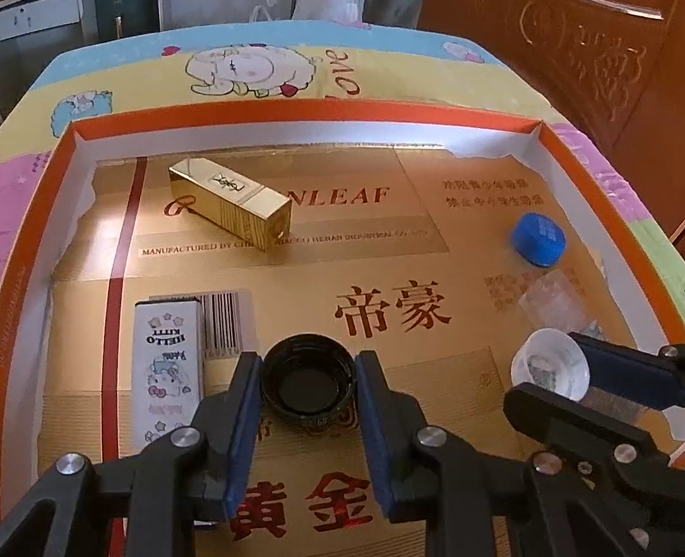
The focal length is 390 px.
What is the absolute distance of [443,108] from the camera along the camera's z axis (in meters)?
0.21

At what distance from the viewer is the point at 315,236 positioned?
172 mm

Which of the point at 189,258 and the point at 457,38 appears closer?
the point at 189,258

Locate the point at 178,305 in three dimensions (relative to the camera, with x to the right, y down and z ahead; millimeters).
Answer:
(-56, 10, 125)

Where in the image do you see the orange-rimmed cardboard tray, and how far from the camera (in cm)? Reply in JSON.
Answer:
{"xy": [16, 264], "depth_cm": 10.8}

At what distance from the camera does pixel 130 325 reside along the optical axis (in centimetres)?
13.1

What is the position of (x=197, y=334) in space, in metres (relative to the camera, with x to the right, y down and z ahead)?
(-0.048, 0.019, 0.122)

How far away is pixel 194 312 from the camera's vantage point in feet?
0.41

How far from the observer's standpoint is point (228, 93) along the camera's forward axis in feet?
0.82

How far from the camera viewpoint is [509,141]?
0.772 ft

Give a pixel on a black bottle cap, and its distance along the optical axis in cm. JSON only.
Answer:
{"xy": [309, 385], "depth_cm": 12.4}

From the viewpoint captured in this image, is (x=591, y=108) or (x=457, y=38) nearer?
(x=457, y=38)

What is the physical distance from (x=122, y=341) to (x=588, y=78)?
70.8cm

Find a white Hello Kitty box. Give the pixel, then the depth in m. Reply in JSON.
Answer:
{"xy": [166, 370], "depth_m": 0.113}

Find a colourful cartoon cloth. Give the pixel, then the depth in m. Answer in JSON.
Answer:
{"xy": [250, 68], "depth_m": 0.276}

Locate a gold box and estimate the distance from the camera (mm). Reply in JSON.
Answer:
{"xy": [228, 202], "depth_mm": 153}

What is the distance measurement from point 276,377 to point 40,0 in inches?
64.49

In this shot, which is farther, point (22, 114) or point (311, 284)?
point (22, 114)

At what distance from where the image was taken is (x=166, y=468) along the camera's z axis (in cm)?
6.5

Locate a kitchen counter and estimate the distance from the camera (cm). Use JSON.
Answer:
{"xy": [41, 5], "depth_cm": 82.1}

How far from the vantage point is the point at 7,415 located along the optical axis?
8.7 centimetres

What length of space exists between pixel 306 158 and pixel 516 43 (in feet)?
2.22

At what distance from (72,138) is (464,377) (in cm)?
21.9
